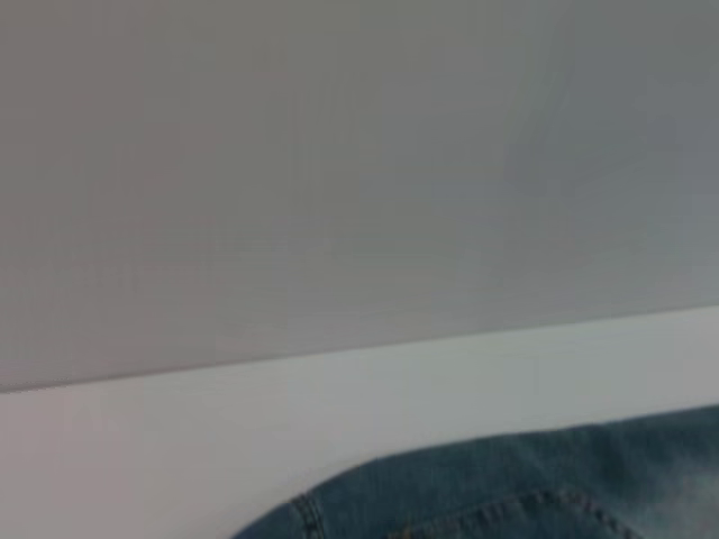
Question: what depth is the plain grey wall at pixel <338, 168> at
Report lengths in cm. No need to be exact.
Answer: Roughly 39cm.

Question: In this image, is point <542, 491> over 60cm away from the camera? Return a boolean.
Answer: false

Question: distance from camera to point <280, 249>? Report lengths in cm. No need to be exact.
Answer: Point <280, 249> sits about 41cm away.

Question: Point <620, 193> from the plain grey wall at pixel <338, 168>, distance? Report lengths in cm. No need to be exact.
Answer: Best guess: 20cm.

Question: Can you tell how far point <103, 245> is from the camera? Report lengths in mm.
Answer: Around 377mm.

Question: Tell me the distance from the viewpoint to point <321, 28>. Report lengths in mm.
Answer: 334mm, roughly.

